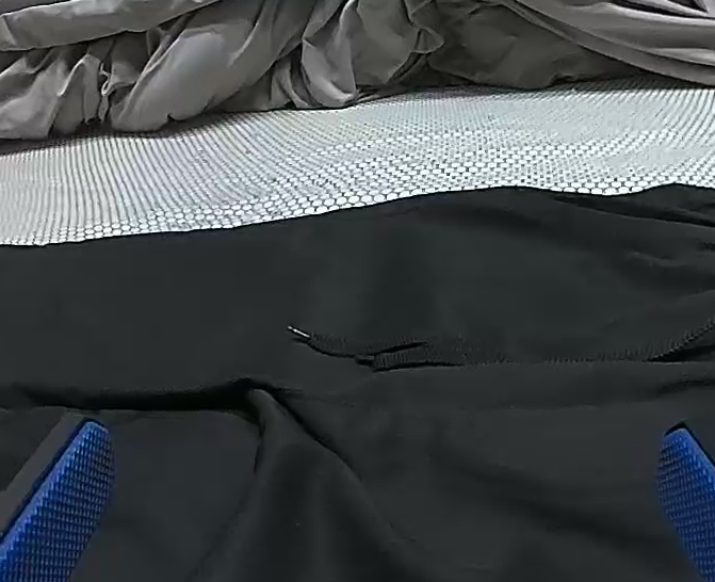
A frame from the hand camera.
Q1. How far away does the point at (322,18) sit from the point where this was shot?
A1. Its depth is about 0.715 meters.

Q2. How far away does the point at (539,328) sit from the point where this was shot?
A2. Its depth is about 0.307 meters.

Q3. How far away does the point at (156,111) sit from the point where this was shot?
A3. Its depth is about 0.761 meters.

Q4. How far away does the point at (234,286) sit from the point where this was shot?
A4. Its depth is about 0.401 meters.

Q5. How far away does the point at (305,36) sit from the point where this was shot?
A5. Its depth is about 0.734 meters.

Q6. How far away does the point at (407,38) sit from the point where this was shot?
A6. Its depth is about 0.734 meters.

